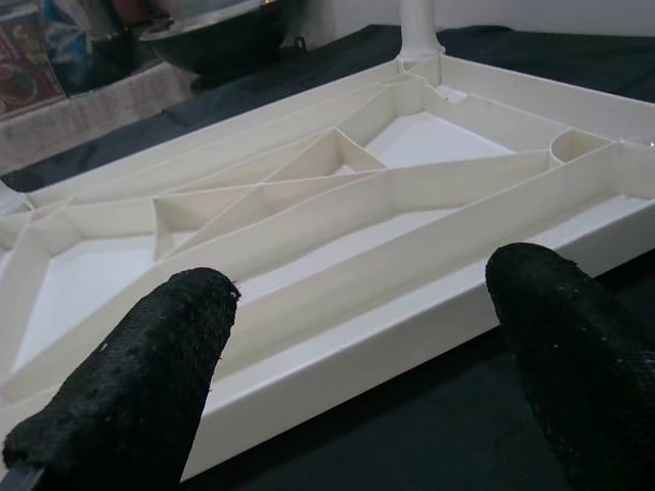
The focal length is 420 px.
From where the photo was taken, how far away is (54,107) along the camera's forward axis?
934 mm

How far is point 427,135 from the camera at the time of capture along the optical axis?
324 millimetres

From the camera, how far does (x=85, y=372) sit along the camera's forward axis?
0.061 meters

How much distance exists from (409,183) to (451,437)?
0.136 meters

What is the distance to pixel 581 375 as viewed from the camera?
0.218 feet

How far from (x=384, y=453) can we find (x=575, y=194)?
0.142 m

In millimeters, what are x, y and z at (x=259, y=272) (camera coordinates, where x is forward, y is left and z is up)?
(224, 40, -15)

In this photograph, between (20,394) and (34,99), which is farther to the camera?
(34,99)

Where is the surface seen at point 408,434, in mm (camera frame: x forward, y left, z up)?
(154, -27, -70)

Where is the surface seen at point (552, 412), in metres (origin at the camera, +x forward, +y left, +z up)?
(0.075, -0.039, -0.030)

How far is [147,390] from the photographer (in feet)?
0.202

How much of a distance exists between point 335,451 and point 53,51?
109.8 cm

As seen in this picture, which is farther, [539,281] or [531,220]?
[531,220]

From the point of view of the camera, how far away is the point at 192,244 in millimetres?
230

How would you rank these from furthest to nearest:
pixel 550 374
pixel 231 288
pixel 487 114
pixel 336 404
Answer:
pixel 487 114 → pixel 336 404 → pixel 231 288 → pixel 550 374

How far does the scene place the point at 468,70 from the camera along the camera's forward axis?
1.126ft

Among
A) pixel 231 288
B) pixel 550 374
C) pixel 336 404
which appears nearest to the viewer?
pixel 550 374

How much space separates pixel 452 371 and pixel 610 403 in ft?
0.358

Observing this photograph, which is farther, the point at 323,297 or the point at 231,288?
the point at 323,297

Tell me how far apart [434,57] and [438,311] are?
309mm

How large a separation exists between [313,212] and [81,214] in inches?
7.83

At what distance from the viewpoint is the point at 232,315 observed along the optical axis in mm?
101

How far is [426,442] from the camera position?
0.151 m
